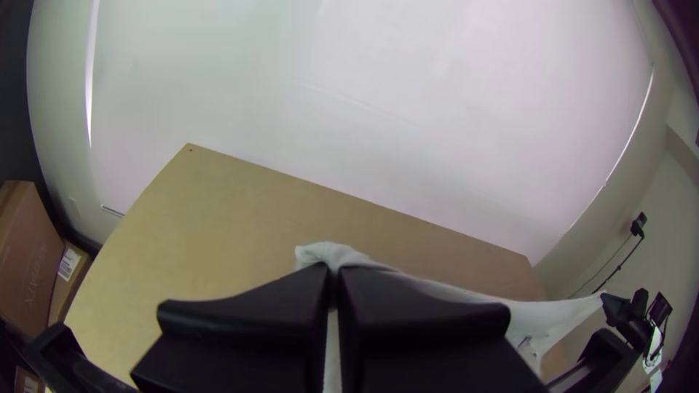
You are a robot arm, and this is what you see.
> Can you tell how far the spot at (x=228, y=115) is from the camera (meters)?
~0.490 meters
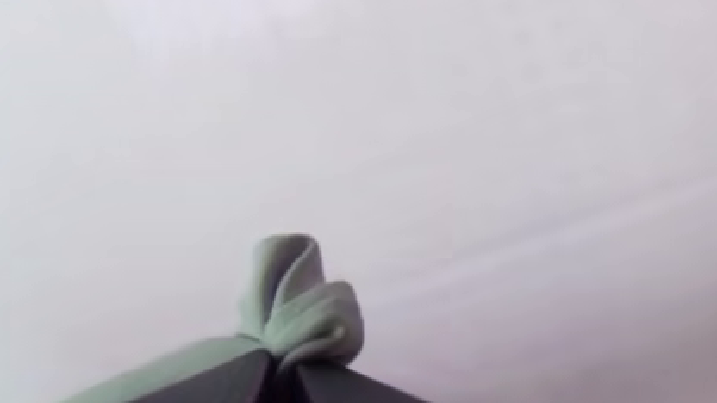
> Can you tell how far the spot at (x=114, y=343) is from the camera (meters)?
~0.522 meters
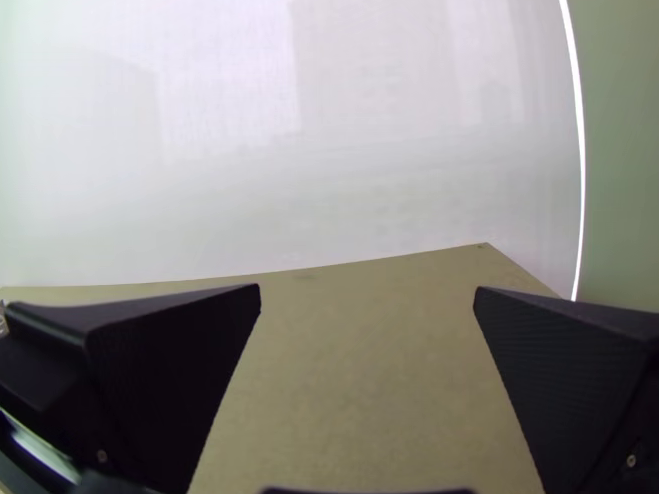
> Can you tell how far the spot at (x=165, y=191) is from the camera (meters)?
~0.570 meters
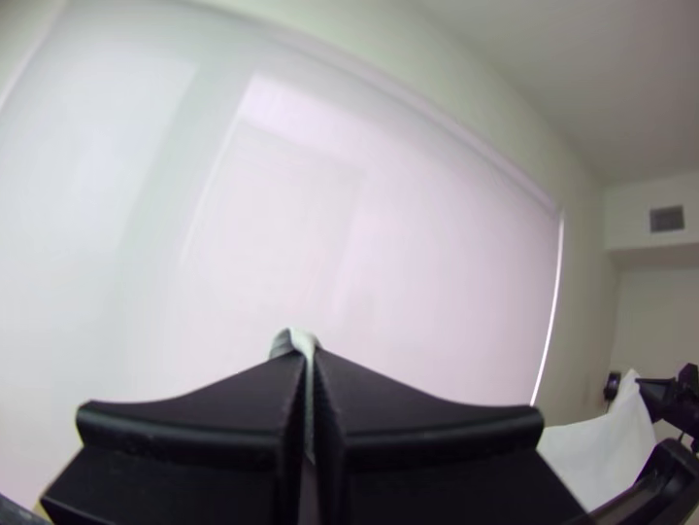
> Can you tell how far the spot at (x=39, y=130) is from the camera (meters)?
~0.451 meters
